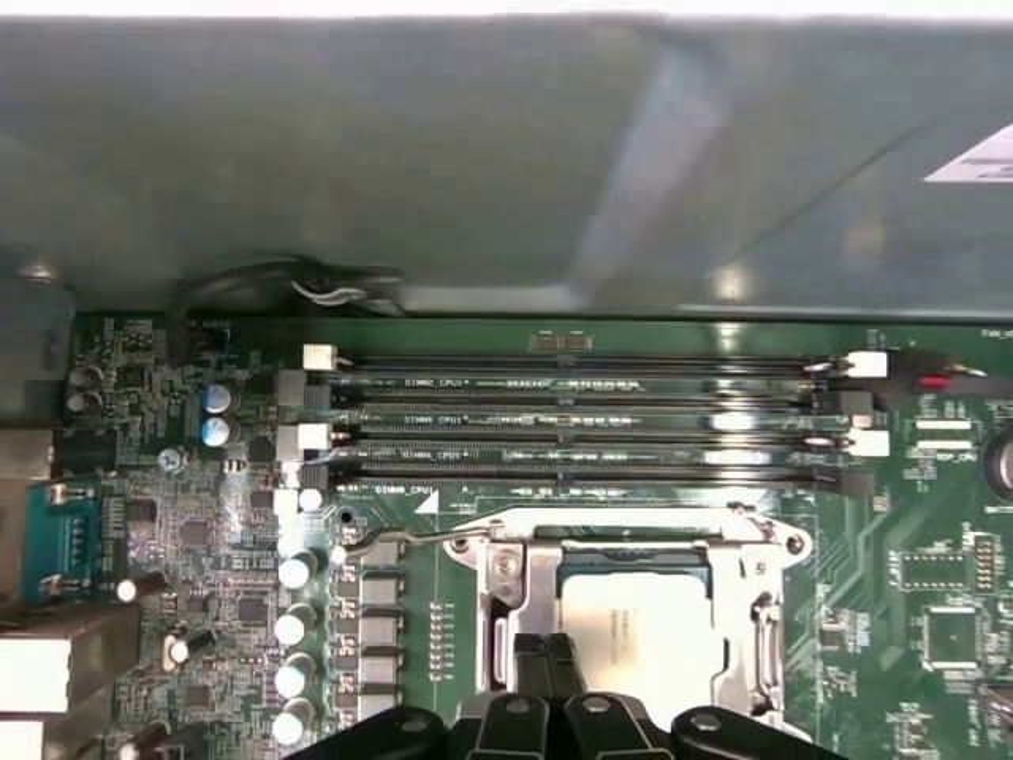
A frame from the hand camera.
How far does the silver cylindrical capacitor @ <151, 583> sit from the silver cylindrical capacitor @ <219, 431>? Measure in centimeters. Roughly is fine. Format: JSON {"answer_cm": 5}
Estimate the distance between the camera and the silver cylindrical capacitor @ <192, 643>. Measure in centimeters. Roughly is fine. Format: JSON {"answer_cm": 16}
